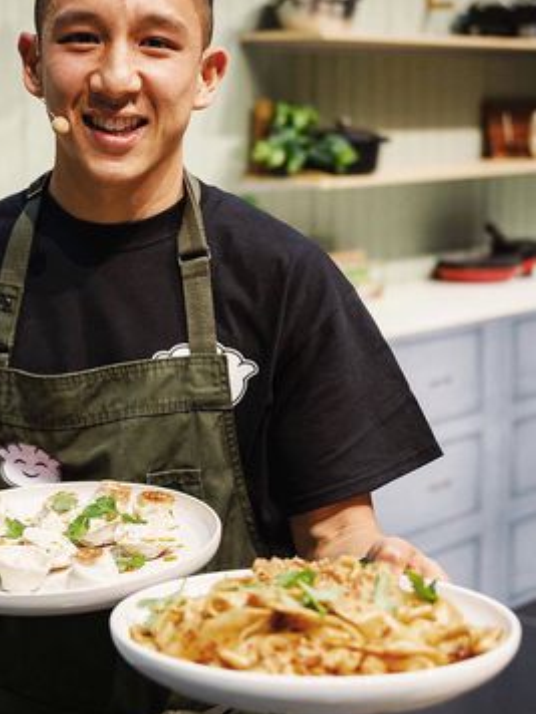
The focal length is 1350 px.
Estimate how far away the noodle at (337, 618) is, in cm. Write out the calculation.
Endpoints: (136, 625), (496, 639)
True size ≈ 31.2 cm
Size in the image = √((496 − 136)² + (639 − 625)²) = 360 px
Depth = focal length × true size ÷ size in the image = 1350 × 31.2 ÷ 360 = 117.0 cm
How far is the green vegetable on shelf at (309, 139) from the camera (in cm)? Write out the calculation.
Endpoints: (248, 154), (357, 154)
True size ≈ 33.6 cm
Size in the image = 357 − 248 = 109 px
Depth = focal length × true size ÷ size in the image = 1350 × 33.6 ÷ 109 = 416.1 cm
